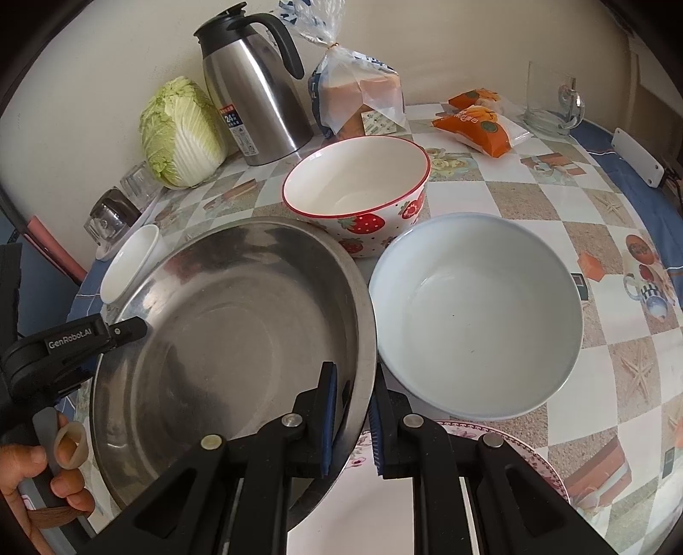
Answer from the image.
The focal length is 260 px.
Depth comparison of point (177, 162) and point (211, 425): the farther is point (177, 162).
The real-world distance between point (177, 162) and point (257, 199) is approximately 20 cm.
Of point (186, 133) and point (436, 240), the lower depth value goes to point (436, 240).
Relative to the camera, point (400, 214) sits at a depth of 16 cm.
